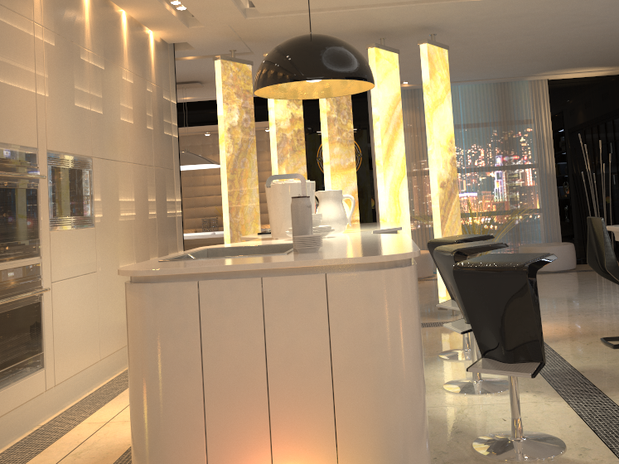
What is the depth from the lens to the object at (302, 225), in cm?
282.0
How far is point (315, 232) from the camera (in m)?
3.857
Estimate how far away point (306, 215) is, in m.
2.891
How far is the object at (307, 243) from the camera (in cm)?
272.7
